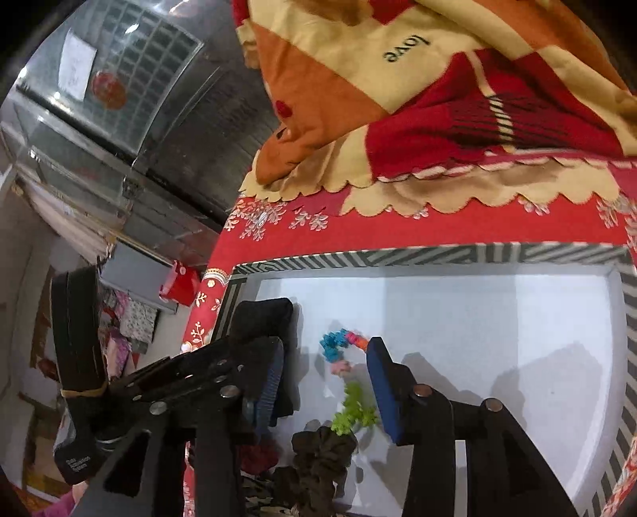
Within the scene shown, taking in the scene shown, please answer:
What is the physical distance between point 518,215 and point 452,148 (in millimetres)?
85

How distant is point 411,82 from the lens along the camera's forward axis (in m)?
0.182

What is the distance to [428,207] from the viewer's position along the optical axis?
0.182 meters

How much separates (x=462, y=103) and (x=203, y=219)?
1.130 m

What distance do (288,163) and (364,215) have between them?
0.535 ft

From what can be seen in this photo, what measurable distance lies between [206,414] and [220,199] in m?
1.048

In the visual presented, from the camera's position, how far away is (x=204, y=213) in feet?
3.430

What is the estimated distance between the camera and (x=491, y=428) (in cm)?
4.8

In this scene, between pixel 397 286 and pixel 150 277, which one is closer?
pixel 397 286

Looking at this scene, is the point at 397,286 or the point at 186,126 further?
the point at 186,126

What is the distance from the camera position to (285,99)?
0.825 feet

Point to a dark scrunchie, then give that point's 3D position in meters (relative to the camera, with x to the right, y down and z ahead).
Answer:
(322, 449), at (0.001, 0.108, 0.132)

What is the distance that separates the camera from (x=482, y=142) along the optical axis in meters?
0.154

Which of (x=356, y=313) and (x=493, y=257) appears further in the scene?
(x=356, y=313)

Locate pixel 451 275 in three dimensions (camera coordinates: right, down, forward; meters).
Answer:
(0.085, -0.005, 0.146)

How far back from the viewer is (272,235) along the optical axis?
30.0 cm

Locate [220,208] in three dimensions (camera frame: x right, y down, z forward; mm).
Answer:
(-460, -334, 1020)

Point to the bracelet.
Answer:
(342, 354)

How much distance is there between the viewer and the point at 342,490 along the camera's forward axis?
124mm
